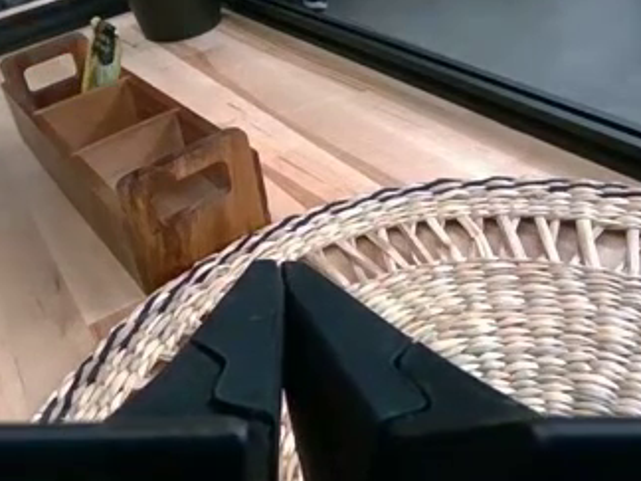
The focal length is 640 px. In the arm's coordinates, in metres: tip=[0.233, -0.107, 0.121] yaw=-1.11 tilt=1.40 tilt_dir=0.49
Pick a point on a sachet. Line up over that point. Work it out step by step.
Sachet: pixel (101, 52)
Spot straight below the gripper: below the picture
Error right in the picture ≈ -0.120 m
Error up in the picture ≈ 0.368 m
Picture right, in the arm's axes = (cos(yaw), sin(yaw)) = (cos(-1.11), sin(-1.11)) = (0.445, -0.896)
Picture up, in the arm's axes = (-sin(yaw), cos(yaw)) = (0.896, 0.445)
Move = error right × picture right + error up × picture up = -0.120 × (0.445, -0.896) + 0.368 × (0.896, 0.445) = (0.276, 0.271) m
Goal = tip + move = (0.233, -0.107) + (0.276, 0.271) = (0.509, 0.164) m
Length of the move = √(0.276² + 0.271²) = 0.387 m
Lined up before moving (within 0.02 m)? 0.387 ≥ 0.02, so no
